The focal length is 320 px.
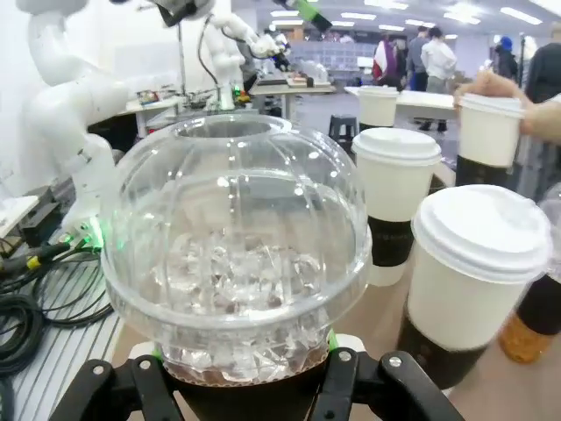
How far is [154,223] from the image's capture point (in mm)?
85

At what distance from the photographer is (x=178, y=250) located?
0.08 m

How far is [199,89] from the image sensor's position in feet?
7.54

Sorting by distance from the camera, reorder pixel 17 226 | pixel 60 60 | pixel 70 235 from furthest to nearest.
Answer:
pixel 17 226, pixel 70 235, pixel 60 60

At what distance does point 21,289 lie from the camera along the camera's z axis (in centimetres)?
51.8

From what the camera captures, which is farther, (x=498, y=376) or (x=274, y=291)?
(x=498, y=376)

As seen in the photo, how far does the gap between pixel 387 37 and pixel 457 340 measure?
6191 mm

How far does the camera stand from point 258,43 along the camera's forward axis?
7.033 ft

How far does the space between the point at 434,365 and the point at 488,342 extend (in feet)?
0.13

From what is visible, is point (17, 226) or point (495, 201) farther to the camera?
point (17, 226)

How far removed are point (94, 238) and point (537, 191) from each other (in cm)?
294.3

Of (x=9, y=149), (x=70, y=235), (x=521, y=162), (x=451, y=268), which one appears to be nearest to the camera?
(x=451, y=268)

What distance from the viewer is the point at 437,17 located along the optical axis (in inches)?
179.67

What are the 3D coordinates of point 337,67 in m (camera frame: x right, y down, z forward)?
(1.059, -2.852, 5.433)

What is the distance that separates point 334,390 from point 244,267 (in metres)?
0.04

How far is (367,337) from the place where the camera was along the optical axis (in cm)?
28.8

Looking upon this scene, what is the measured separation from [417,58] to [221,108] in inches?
154.08

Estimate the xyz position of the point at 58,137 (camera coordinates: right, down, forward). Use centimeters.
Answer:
(-44.4, -16.4, 51.1)

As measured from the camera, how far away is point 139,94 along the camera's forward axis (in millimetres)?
1947

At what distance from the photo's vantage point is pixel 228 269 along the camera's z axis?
8.3cm

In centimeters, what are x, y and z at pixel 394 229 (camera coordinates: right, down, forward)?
(11.3, 1.0, 30.2)

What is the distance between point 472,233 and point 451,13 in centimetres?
656.5

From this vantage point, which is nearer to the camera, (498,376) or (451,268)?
(451,268)
